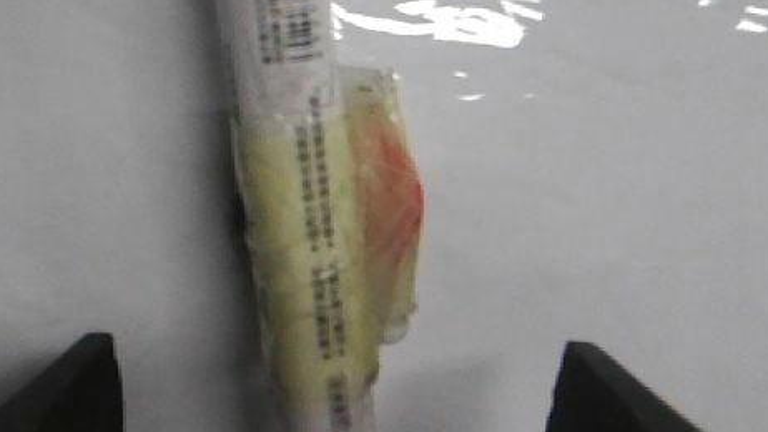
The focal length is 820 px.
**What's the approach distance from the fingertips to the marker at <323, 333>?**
7 mm.

